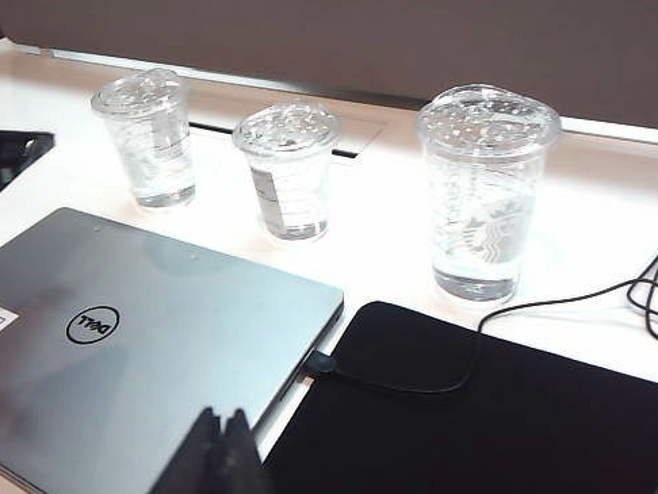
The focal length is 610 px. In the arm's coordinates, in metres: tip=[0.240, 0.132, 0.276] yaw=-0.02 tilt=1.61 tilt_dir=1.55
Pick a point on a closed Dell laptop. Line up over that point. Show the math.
Closed Dell laptop: pixel (102, 348)
Where the gripper would land: below the picture
Offset right in the picture: about -0.150 m
Offset up in the picture: about 0.270 m
Picture right, in the arm's axes = (cos(yaw), sin(yaw)) = (cos(-0.02), sin(-0.02)) = (1.000, -0.020)
Picture up, in the arm's axes = (-sin(yaw), cos(yaw)) = (0.020, 1.000)
Move = offset right * picture right + offset up * picture up = -0.150 * (1.000, -0.020) + 0.270 * (0.020, 1.000) = (-0.145, 0.273) m
New position = tip + move = (0.240, 0.132) + (-0.145, 0.273) = (0.095, 0.405) m
Distance to move = sqrt((-0.145)^2 + 0.273^2) = 0.309 m
Lined up already (within 0.02 m)? 0.309 >= 0.02, so no
